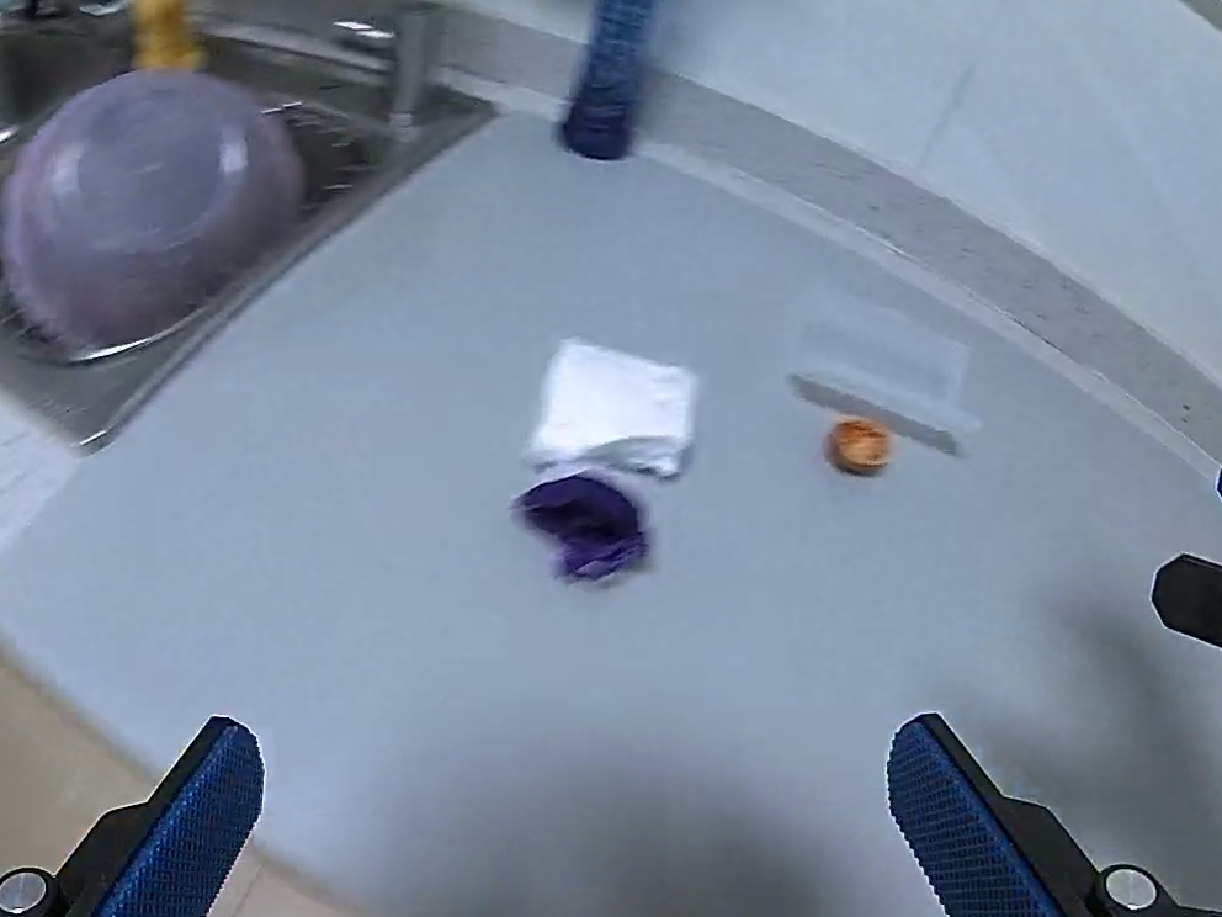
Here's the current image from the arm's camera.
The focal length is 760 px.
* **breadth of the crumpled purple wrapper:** 0.040 metres.
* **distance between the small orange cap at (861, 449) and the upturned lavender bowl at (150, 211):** 0.413 metres.
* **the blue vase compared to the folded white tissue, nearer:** The folded white tissue.
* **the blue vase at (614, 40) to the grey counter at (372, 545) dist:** 0.370 metres.
